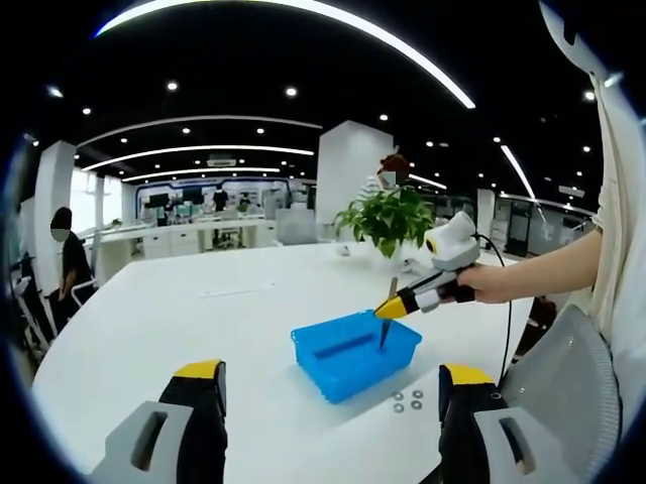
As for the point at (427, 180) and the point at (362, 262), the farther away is the point at (427, 180).
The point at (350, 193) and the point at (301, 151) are 8.3 feet apart.
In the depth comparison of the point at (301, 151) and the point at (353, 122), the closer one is the point at (353, 122).
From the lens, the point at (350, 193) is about 10.1 feet away.
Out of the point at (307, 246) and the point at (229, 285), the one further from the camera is the point at (307, 246).
